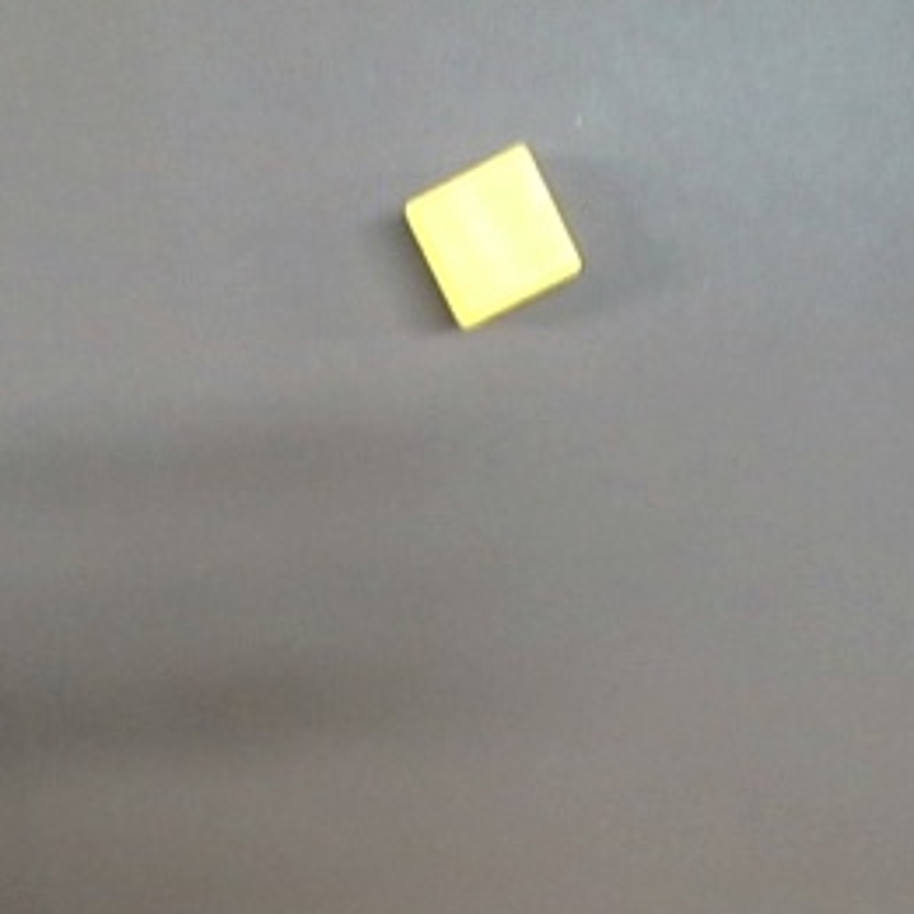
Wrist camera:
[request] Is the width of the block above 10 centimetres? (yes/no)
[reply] No
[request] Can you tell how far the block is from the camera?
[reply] 49.9 centimetres
